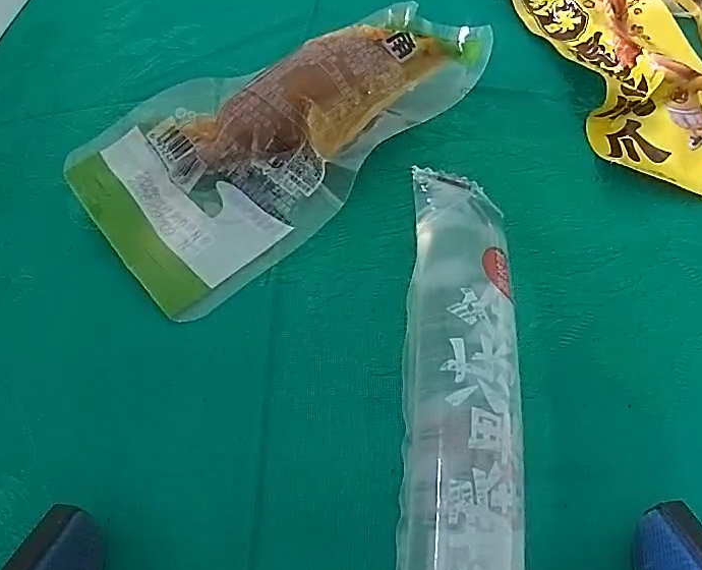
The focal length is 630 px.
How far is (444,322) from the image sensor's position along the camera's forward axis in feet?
0.383

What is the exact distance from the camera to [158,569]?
4.12 inches

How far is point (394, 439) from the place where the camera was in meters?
0.121

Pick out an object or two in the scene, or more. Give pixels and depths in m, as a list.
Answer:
- green patterned bedspread (151,425): 0.124 m
- yellow printed snack packet (660,78): 0.174 m

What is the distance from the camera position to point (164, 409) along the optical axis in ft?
0.416

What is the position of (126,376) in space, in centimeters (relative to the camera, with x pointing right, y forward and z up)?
(-5.0, 13.2, -2.0)

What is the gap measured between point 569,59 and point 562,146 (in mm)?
46

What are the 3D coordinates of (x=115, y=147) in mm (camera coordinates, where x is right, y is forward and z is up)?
(-68, 169, 40)

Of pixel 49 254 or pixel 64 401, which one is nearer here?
pixel 64 401

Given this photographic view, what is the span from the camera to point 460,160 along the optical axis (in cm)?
17.3

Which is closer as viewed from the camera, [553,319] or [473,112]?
[553,319]

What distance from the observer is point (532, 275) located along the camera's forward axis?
14.7 cm

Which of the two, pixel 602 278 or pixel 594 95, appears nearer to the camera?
pixel 602 278

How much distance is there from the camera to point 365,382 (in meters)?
0.129

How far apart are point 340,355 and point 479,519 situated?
0.169 feet

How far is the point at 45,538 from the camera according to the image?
0.294 ft

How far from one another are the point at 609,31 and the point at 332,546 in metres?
0.195

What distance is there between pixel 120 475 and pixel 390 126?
106 mm
